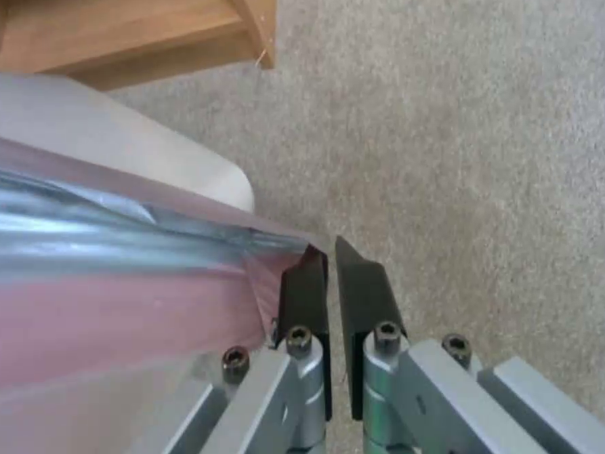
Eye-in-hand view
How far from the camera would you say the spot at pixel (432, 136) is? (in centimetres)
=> ~37.0 centimetres.
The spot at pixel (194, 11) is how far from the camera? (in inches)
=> ~15.8 inches.
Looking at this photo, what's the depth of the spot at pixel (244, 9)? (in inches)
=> ~14.9 inches.
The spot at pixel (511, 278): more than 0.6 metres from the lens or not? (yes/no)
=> No.
